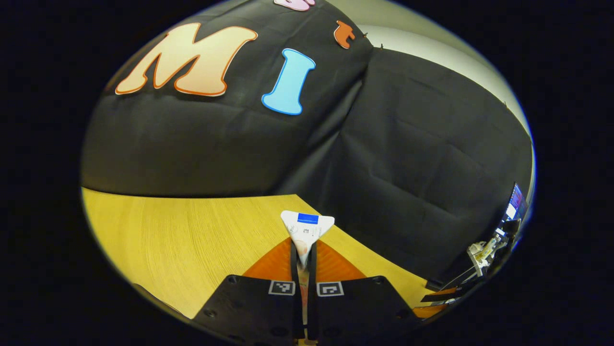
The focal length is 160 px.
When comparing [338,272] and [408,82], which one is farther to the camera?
[408,82]

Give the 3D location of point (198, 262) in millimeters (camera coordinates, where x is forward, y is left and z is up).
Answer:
(195, 214, -196)

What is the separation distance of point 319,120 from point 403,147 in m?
0.438

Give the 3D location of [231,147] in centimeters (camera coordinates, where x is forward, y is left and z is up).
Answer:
(42.7, 23.6, 9.6)

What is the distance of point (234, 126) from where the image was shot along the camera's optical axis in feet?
1.291

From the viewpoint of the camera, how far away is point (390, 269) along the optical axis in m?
0.390

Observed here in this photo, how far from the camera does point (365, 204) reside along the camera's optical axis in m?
0.740

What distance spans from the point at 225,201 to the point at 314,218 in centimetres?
44.3

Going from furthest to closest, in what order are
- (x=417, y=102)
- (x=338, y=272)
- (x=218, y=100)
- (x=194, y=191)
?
(x=417, y=102)
(x=194, y=191)
(x=218, y=100)
(x=338, y=272)

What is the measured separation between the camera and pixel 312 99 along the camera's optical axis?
20.99 inches

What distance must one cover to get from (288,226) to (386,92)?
3.040 ft

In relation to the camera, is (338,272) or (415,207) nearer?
(338,272)

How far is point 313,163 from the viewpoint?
736 mm

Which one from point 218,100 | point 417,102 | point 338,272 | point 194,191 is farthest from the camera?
point 417,102

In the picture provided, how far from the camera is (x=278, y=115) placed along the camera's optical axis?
478 mm

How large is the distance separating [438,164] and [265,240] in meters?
0.811

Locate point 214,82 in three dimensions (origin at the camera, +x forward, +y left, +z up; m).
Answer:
(0.275, 0.242, 0.270)

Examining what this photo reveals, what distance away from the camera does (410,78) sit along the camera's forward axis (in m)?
0.582

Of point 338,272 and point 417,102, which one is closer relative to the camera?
point 338,272

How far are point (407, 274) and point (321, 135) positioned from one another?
763 millimetres

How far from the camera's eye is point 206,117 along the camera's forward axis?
32.1 cm

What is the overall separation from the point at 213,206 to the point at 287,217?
393 mm

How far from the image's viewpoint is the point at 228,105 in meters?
0.344
